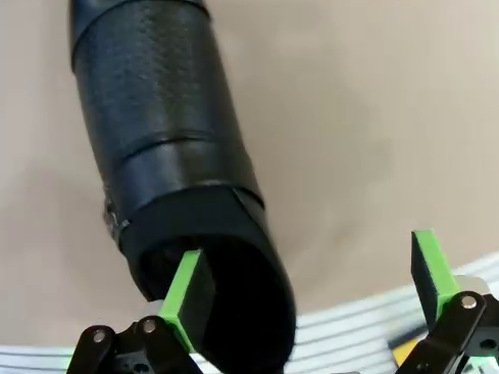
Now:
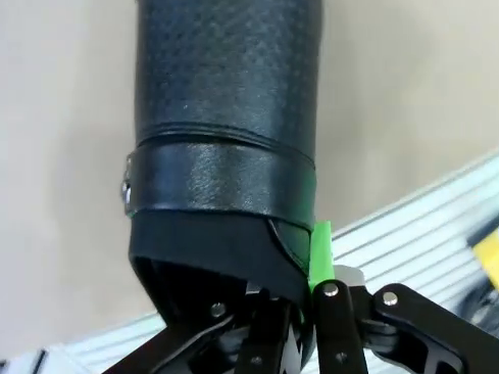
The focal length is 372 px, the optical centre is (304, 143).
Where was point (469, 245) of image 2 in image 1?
[390, 347]
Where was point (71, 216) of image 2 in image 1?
[61, 239]
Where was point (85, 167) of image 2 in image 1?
[96, 199]
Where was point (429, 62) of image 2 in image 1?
[423, 192]
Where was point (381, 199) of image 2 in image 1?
[352, 295]
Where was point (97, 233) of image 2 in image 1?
[82, 264]
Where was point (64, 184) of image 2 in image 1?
[67, 208]
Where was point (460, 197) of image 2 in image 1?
[395, 303]
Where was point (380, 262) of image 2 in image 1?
[309, 346]
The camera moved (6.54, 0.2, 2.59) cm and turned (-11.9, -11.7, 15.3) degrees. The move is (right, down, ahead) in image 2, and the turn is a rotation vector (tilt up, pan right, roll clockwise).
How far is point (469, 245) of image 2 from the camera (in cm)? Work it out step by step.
In image 1: (390, 347)
Lens distortion: too large to triangulate
Depth ≈ 47.3 cm
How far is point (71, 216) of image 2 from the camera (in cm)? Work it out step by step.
In image 1: (61, 239)
Lens distortion: too large to triangulate
Depth ≈ 23.2 cm
